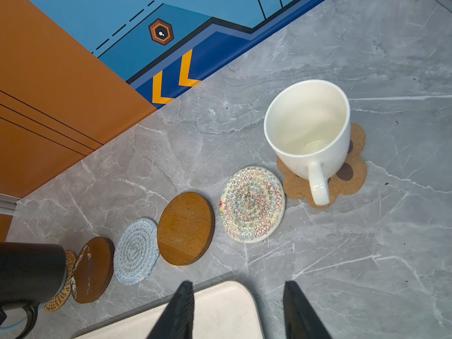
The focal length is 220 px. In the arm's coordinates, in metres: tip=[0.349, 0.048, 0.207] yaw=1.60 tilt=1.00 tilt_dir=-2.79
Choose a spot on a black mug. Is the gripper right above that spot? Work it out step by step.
Black mug: at (1, 275)
Going straight down, the gripper lands at: (316, 285)
Offset right in the image ≈ -0.350 m
Offset up in the image ≈ 0.014 m
Image right, in the arm's axes = (cos(yaw), sin(yaw)) = (cos(1.60), sin(1.60)) = (-0.029, 1.000)
Image up, in the arm's axes = (-sin(yaw), cos(yaw)) = (-1.000, -0.029)
Move = offset right × image right + offset up × image up = -0.350 × (-0.029, 1.000) + 0.014 × (-1.000, -0.029) = (-0.004, -0.350) m
New position = tip + move = (0.349, 0.048) + (-0.004, -0.350) = (0.345, -0.302) m
Length of the move = √((-0.004)² + (-0.350)²) = 0.350 m
Lined up (within 0.02 m)? 0.350 ≥ 0.02, so no
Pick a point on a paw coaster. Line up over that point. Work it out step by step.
Paw coaster: at (355, 180)
Going straight down, the gripper lands at: (316, 285)
Offset right in the image ≈ 0.064 m
Offset up in the image ≈ 0.106 m
Image right, in the arm's axes = (cos(yaw), sin(yaw)) = (cos(1.60), sin(1.60)) = (-0.029, 1.000)
Image up, in the arm's axes = (-sin(yaw), cos(yaw)) = (-1.000, -0.029)
Move = offset right × image right + offset up × image up = 0.064 × (-0.029, 1.000) + 0.106 × (-1.000, -0.029) = (-0.108, 0.061) m
New position = tip + move = (0.349, 0.048) + (-0.108, 0.061) = (0.241, 0.109) m
Length of the move = √((-0.108)² + 0.061²) = 0.124 m
Lined up before the move (within 0.02 m)? 0.124 ≥ 0.02, so no
